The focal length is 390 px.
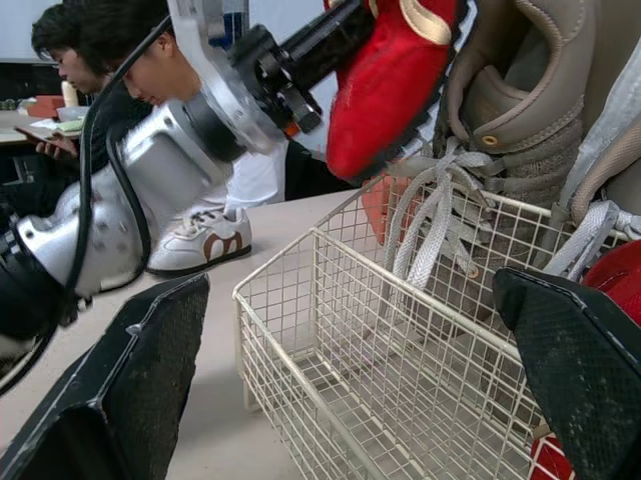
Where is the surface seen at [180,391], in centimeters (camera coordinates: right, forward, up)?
(-2.9, 8.0, -3.1)

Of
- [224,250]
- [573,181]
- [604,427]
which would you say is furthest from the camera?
[224,250]

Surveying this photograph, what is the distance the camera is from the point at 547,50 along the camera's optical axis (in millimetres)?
189

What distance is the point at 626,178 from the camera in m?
0.166

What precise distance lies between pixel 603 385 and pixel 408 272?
16.4cm

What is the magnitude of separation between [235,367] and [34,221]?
19.5cm

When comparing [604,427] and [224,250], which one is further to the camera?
[224,250]

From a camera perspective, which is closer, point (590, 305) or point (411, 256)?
point (590, 305)

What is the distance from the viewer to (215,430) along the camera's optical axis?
0.283 metres

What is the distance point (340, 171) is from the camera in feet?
0.651

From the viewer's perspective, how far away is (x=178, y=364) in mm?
80

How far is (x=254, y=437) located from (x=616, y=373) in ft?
0.873

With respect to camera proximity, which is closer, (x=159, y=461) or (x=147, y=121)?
(x=159, y=461)

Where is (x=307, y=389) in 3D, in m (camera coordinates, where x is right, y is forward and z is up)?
(-0.006, 0.178, -0.067)

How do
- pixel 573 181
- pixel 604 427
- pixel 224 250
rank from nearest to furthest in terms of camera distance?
pixel 604 427 → pixel 573 181 → pixel 224 250

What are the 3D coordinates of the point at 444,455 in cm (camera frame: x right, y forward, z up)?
(8.5, 26.6, -14.6)

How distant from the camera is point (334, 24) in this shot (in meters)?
0.204

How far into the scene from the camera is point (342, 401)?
30.9 centimetres

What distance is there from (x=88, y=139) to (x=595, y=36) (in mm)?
259

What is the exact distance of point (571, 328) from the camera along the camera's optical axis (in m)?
0.072

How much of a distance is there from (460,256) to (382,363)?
14.4cm

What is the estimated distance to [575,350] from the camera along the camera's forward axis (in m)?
0.071

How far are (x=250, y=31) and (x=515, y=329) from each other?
0.198 meters
